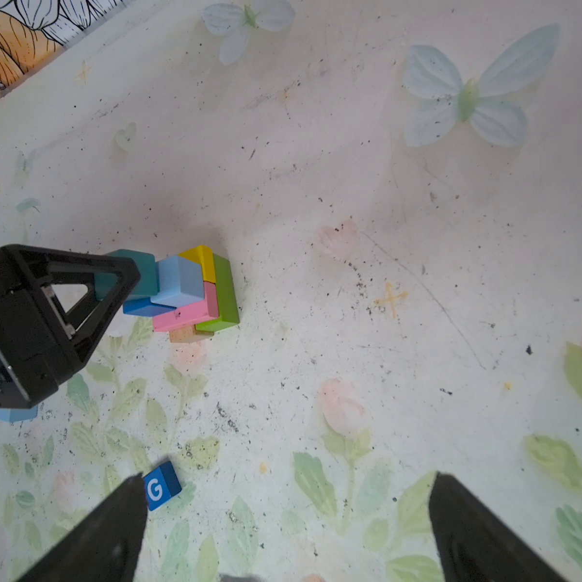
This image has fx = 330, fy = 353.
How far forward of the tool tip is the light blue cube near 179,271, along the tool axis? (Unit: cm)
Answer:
17.0 cm
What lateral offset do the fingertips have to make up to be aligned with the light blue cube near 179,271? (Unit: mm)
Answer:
80 mm to the left
